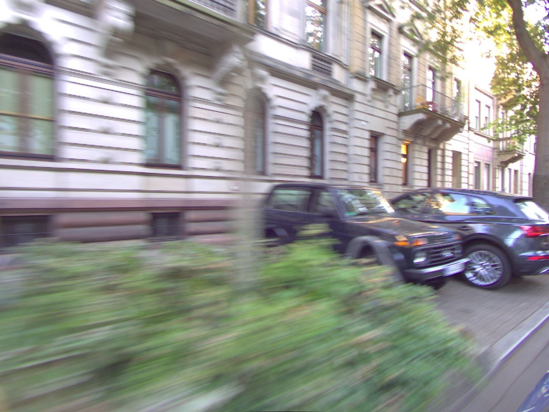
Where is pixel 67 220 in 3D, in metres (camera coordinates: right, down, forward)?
(-3.85, 0.26, 6.47)

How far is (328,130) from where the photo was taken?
37.7 feet

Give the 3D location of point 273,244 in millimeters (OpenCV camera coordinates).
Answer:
(-3, 674, 6151)

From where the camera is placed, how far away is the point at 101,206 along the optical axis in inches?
268

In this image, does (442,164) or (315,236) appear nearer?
(315,236)

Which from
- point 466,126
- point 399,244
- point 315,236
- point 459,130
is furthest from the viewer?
point 466,126

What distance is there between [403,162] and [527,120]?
7.46 metres

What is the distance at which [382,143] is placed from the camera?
13271 millimetres

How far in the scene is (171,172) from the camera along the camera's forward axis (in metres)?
7.89

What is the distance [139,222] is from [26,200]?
1986 mm

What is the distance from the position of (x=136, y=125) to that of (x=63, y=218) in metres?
2.27

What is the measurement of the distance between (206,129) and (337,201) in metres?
4.47

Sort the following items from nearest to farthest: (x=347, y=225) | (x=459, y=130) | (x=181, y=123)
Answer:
(x=347, y=225), (x=181, y=123), (x=459, y=130)

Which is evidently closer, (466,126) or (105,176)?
(105,176)

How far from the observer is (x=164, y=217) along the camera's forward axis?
319 inches

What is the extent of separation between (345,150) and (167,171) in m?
6.44

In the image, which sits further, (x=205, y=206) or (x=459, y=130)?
(x=459, y=130)

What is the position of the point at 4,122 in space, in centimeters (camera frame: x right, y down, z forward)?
(-494, -147, 638)

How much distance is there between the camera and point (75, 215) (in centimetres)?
657

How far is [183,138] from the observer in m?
8.35

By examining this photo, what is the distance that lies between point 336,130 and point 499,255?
702 cm

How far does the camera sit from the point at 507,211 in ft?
18.0

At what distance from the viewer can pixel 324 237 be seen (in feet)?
17.3
